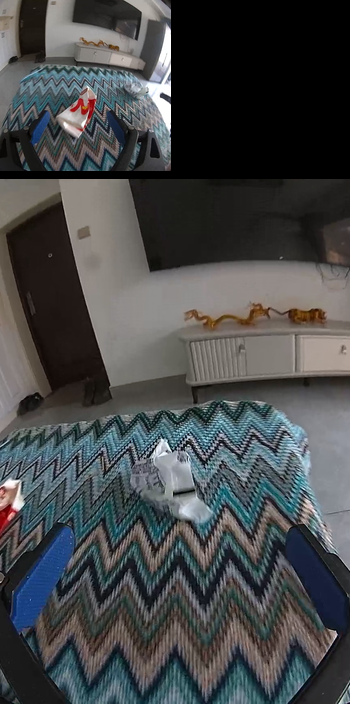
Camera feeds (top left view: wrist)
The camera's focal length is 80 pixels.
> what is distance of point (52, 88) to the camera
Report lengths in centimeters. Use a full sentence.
The distance from the camera to point (52, 88) comes out to 25.4 centimeters.
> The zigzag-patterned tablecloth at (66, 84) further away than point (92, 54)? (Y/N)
N
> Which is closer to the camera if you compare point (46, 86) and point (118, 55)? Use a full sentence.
When point (46, 86) and point (118, 55) are compared by distance to the camera, the closer is point (46, 86).
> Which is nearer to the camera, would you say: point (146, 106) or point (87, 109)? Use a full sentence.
In the depth comparison of point (146, 106) and point (87, 109), the closer one is point (87, 109).
